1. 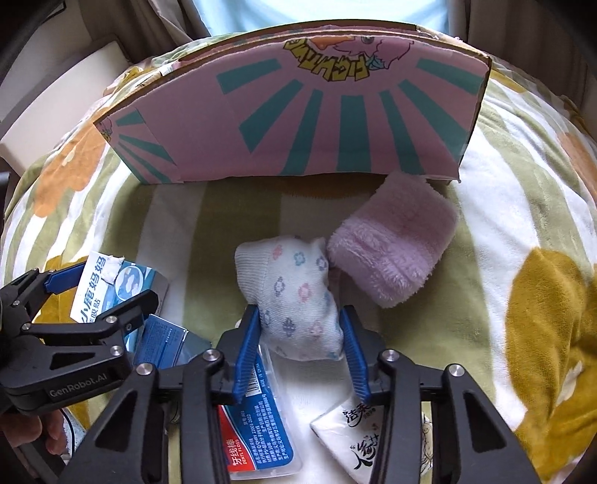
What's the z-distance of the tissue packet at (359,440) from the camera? 8 centimeters
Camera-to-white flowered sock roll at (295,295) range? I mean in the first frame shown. 10 centimeters
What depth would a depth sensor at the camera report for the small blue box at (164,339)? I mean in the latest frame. 11 centimeters
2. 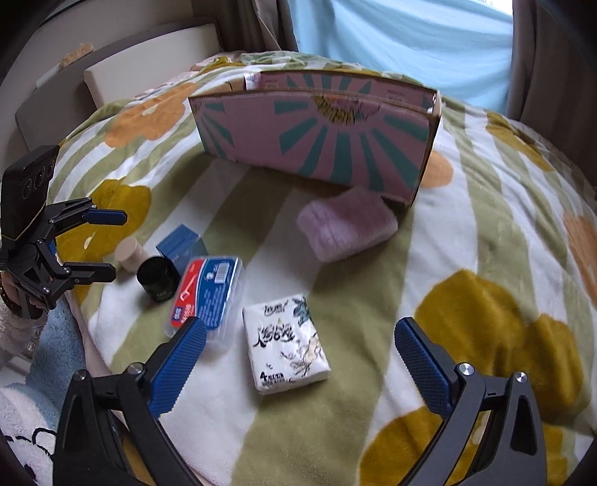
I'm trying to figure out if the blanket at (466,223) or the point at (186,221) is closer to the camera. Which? the blanket at (466,223)
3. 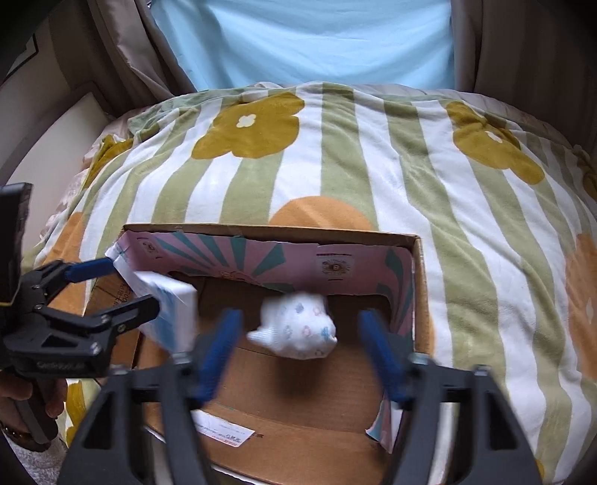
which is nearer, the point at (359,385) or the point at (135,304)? the point at (135,304)
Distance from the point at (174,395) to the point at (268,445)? 11 centimeters
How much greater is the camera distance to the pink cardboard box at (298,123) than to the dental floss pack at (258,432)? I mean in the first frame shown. 4 centimeters
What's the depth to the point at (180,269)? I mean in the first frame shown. 16 centimeters
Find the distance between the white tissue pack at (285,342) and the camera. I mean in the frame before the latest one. 14 centimeters
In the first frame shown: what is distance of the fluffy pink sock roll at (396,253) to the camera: 10 centimeters
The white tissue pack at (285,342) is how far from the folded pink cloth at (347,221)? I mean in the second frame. 10 centimeters
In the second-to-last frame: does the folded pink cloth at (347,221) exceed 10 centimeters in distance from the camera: yes
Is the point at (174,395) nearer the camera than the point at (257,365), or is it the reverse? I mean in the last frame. the point at (174,395)
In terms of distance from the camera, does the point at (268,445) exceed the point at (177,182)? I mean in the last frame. no
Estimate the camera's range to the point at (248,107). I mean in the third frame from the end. 12 centimeters
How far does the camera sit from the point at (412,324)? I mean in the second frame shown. 10 centimeters
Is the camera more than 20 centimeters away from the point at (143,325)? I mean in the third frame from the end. no
